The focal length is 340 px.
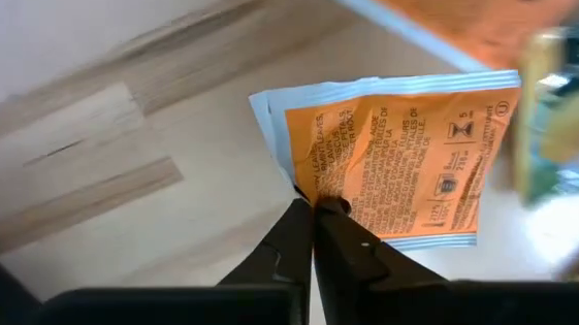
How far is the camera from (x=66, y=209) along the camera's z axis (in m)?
0.135

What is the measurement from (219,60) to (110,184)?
0.066 metres

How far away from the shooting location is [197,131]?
0.410ft

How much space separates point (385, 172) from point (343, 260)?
0.146 ft

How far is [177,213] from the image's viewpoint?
14.0 cm

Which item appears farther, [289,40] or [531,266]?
[531,266]

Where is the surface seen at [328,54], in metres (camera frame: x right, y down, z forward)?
(0.014, -0.038, 0.116)

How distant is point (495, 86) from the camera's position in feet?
0.335

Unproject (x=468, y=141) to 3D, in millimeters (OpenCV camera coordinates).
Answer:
(56, -7, 106)

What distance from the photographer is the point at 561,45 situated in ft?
0.370

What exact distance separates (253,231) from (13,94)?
0.102 metres

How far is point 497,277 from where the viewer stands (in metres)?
0.171

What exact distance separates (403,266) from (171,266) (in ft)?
0.391

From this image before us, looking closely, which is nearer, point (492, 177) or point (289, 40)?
point (289, 40)

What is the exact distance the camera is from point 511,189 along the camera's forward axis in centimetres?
14.7

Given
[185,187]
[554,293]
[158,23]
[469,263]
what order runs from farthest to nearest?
[469,263]
[185,187]
[158,23]
[554,293]

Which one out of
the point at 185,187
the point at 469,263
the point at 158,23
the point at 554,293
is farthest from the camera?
the point at 469,263

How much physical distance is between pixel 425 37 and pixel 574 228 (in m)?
0.125

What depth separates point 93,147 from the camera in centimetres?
12.4

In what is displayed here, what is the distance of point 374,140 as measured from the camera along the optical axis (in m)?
0.101

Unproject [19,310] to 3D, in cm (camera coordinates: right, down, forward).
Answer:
(-12.3, 6.7, 15.0)

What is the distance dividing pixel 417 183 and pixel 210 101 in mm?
76
